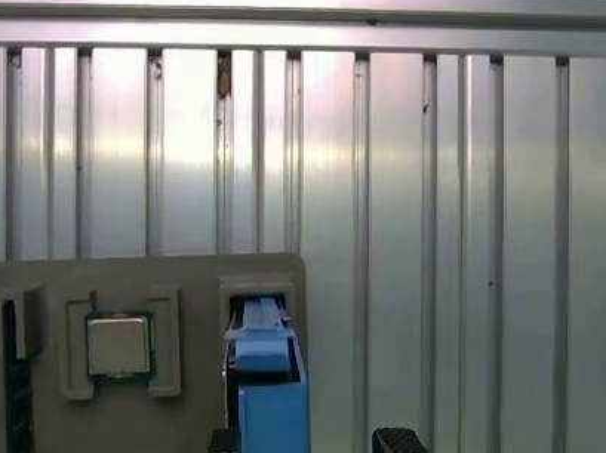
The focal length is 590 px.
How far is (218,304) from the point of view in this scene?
0.327 meters

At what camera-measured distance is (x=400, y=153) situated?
347mm

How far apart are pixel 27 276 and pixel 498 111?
0.288 m

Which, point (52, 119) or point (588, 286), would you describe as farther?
point (588, 286)

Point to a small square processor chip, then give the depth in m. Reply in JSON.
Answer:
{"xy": [117, 344], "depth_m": 0.311}

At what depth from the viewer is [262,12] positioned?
1.112 ft

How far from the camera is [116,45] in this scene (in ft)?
1.092

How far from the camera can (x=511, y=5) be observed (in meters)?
0.349

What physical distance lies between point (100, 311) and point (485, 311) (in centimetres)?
22.2

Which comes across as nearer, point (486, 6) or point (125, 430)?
point (125, 430)

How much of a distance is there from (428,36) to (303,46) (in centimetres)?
7.4

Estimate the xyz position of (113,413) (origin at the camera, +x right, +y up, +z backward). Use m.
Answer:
(-0.106, -0.105, -0.322)

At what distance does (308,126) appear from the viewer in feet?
1.120

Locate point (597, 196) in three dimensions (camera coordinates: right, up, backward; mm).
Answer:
(176, 18, -358)

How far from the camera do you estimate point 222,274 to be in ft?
1.075

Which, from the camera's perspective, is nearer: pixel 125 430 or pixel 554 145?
pixel 125 430

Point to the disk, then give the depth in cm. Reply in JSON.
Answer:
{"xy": [273, 401], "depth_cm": 17.9}

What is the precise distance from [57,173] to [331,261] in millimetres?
165

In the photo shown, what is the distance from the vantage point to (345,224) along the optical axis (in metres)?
0.344
